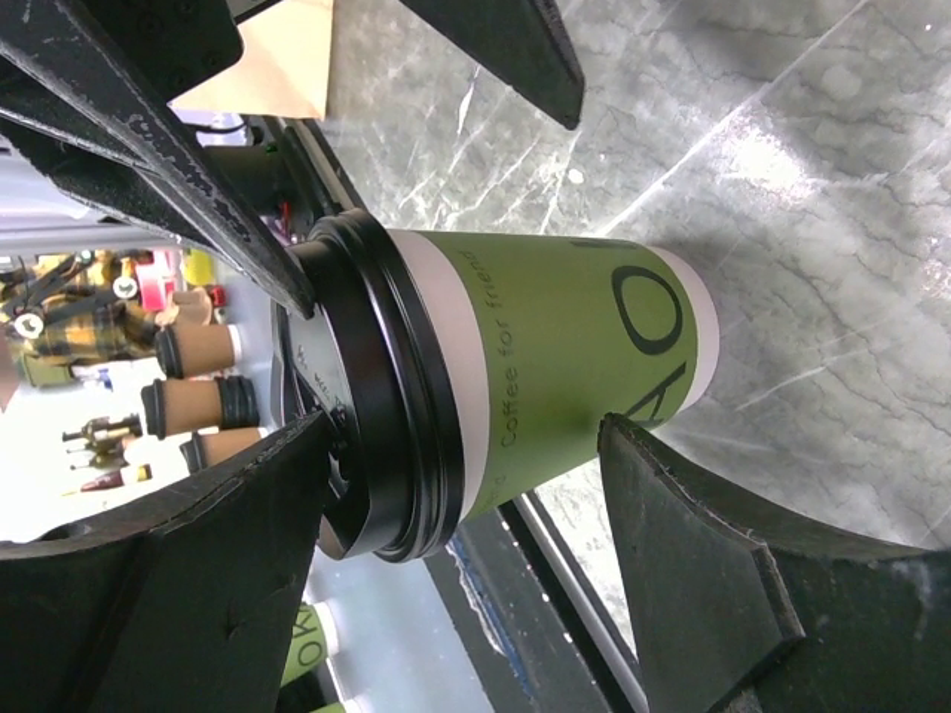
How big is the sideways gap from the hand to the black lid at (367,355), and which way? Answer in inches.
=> left by 0.8 inches
